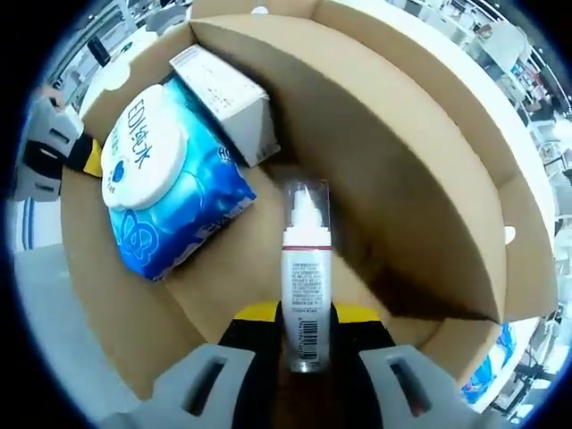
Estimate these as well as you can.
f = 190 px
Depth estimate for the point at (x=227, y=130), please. 8.2 cm.
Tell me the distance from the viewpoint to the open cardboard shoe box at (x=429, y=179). 4.7 cm.
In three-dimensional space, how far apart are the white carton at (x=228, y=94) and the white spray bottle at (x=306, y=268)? 10.0 cm.
